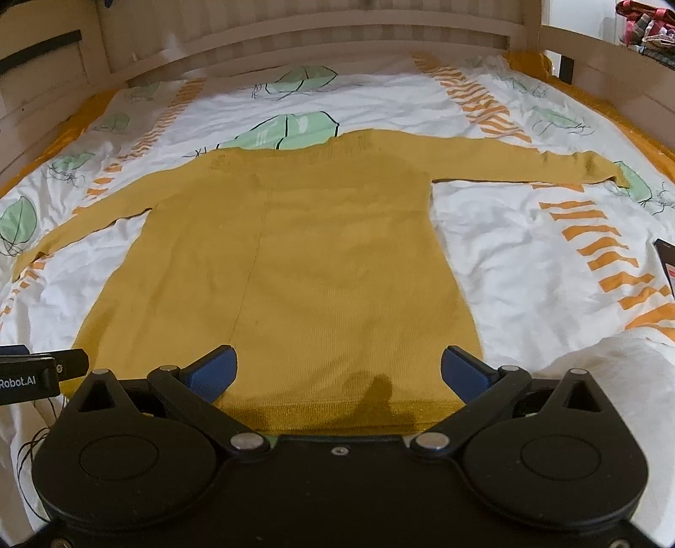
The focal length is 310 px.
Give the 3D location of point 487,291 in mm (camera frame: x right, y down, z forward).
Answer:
(121, 12, 241)

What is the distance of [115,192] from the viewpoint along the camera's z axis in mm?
459

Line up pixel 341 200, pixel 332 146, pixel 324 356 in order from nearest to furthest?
pixel 324 356, pixel 341 200, pixel 332 146

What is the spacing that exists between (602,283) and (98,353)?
47.7 centimetres

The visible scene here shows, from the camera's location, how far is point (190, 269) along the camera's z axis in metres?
0.297

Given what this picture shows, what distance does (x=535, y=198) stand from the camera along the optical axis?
320mm

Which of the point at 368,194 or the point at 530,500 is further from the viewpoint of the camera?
the point at 368,194

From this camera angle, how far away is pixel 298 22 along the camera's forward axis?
2.838ft

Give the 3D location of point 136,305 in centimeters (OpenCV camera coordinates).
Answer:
(-20.6, 2.8, 26.8)

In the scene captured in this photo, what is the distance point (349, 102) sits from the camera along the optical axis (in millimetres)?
588

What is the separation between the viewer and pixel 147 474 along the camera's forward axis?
0.041 metres

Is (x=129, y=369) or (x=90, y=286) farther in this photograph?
(x=90, y=286)

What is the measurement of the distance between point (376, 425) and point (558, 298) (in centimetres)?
18.7

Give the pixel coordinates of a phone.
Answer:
(667, 266)

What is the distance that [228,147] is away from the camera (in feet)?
1.662

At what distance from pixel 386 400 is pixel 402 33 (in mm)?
1265

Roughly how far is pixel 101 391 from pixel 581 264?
0.351 meters

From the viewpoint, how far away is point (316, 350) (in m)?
0.216
